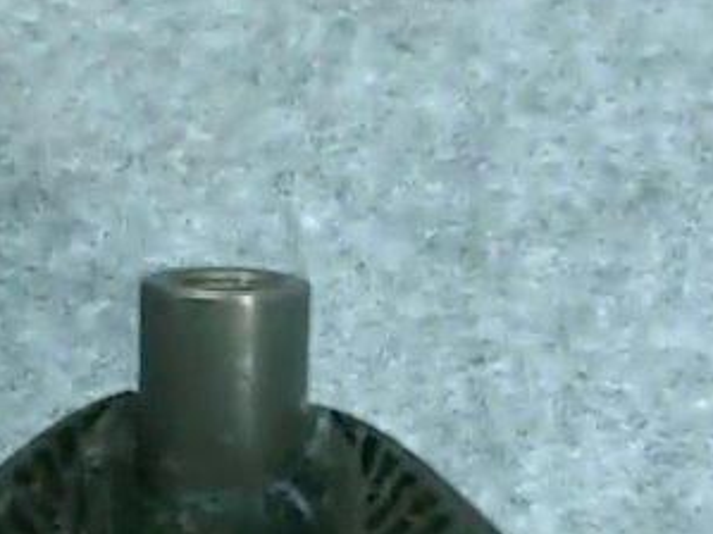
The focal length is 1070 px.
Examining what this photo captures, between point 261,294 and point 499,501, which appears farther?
point 499,501

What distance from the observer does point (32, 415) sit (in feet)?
0.558

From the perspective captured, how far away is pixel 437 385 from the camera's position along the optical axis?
0.173 meters

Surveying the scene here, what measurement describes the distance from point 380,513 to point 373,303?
0.222 feet

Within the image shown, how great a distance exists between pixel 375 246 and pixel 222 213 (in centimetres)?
2.5

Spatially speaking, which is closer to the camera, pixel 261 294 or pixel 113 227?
pixel 261 294

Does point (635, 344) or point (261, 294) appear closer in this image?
point (261, 294)

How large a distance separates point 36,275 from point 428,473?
8.4 cm

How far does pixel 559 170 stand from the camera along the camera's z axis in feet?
0.572

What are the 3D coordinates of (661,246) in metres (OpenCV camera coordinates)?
(0.048, -0.003, 0.174)

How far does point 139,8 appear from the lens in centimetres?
17.3

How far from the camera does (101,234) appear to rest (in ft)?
0.562

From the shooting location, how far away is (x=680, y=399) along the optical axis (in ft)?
0.570

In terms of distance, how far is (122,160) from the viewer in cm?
17.2

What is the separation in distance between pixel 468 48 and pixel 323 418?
7.7 centimetres

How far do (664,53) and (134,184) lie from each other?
0.088 m

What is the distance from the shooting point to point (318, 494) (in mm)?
115

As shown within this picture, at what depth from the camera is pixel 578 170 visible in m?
0.174

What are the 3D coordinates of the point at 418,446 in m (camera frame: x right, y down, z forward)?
(0.010, 0.028, 0.172)

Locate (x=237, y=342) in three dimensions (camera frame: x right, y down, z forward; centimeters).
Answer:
(-1.2, 0.8, 10.7)
